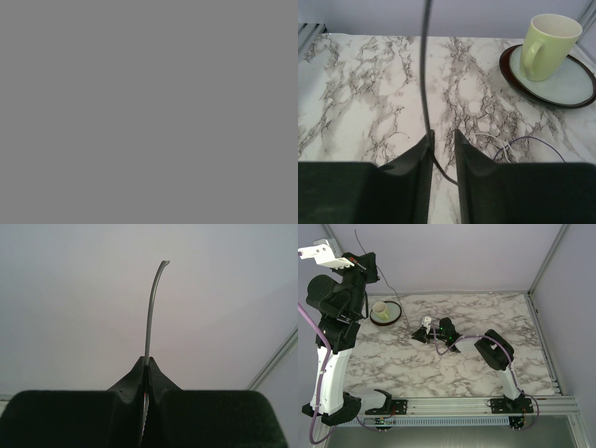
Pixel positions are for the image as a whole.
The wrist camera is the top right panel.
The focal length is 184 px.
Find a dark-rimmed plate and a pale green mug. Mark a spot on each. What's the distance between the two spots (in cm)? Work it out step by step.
Dark-rimmed plate: pixel (572, 88), depth: about 36.2 cm
Pale green mug: pixel (544, 44), depth: about 29.6 cm
Offset across the image: about 11.1 cm
Depth offset = 36.2 - 29.6 = 6.6 cm
Distance = sqrt(offset across the image^2 + depth offset^2) = sqrt(11.1^2 + 6.6^2) = 12.9 cm
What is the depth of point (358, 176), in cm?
3.5
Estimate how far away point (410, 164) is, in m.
0.080
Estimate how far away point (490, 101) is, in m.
0.354
